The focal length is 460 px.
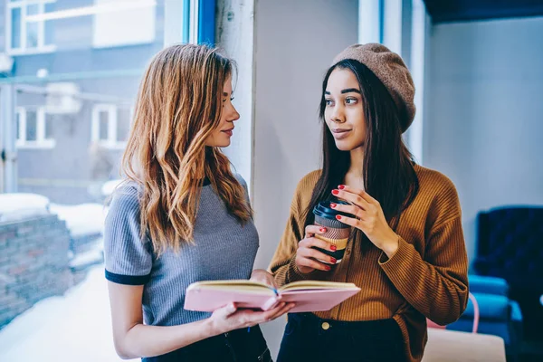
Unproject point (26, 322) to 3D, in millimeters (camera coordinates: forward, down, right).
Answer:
(1213, 376, -649)

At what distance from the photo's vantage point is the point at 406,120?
1372mm

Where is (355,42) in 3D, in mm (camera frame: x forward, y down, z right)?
(2494, -758, 457)

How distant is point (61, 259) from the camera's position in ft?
4.39

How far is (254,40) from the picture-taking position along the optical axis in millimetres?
1523

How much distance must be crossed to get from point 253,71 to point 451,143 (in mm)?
3706

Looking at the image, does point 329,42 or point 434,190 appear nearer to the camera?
point 434,190

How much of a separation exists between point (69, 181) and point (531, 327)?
393cm

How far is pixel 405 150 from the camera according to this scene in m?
1.35

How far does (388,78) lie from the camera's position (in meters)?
1.26

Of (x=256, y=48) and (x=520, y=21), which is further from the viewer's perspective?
(x=520, y=21)

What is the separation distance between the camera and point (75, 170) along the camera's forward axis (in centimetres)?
143

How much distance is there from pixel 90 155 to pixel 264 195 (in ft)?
1.97

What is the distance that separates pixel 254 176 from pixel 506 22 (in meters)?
4.10

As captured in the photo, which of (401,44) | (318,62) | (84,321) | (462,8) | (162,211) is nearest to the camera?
(162,211)

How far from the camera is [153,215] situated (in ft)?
3.29

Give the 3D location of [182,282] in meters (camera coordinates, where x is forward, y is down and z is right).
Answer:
(1.04, 0.23, -0.20)

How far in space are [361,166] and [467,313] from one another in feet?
6.96

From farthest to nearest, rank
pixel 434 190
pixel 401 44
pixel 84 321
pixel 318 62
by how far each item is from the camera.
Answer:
pixel 401 44
pixel 318 62
pixel 84 321
pixel 434 190

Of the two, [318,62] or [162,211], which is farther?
[318,62]

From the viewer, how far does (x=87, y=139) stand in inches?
57.7

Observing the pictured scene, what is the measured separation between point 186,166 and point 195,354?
0.44 meters

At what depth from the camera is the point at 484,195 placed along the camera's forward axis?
461cm
